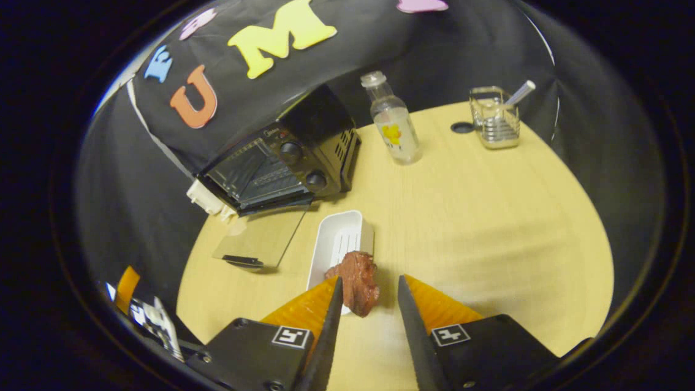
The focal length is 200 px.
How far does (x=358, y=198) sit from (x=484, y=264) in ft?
0.81

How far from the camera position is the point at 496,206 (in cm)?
21.0

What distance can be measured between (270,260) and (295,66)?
0.62 m

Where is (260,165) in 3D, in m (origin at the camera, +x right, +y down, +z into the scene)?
(-0.265, -0.105, 0.542)

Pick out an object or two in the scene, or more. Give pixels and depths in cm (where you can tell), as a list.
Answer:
- meat (358, 289)
- tray (338, 241): 28.5 cm
- open oven (279, 161)

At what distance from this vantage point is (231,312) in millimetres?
289

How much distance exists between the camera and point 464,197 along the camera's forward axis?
25.1 centimetres

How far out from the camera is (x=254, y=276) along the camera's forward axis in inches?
13.23

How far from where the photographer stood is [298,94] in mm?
554

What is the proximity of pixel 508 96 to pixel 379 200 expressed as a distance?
1.007ft

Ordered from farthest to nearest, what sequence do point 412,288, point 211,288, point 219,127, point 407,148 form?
1. point 219,127
2. point 211,288
3. point 407,148
4. point 412,288

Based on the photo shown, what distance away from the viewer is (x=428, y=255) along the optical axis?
0.714 ft

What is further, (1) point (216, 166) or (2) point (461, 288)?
(1) point (216, 166)

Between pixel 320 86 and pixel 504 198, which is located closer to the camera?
pixel 504 198

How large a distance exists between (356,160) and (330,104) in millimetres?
163

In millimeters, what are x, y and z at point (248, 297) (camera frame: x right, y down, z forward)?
(-203, 224, 302)

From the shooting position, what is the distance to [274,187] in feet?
1.49

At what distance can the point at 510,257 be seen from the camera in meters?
0.15
